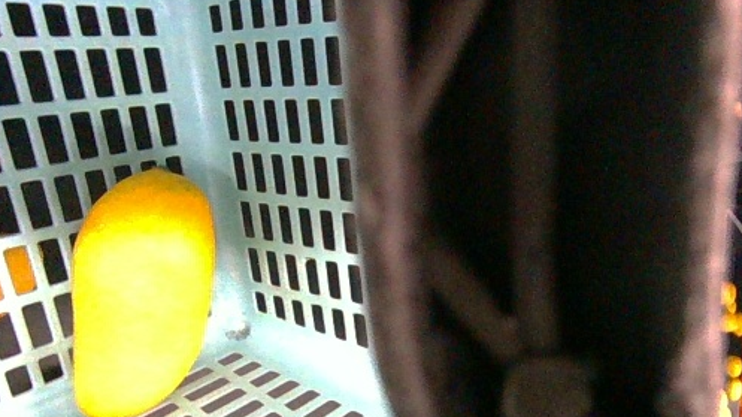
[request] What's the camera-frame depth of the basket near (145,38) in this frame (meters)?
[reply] 0.28 meters
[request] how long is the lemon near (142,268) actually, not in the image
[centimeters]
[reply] 11 centimeters
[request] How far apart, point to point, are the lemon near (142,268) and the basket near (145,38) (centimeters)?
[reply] 12 centimeters
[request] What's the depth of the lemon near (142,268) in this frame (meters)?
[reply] 0.25 meters
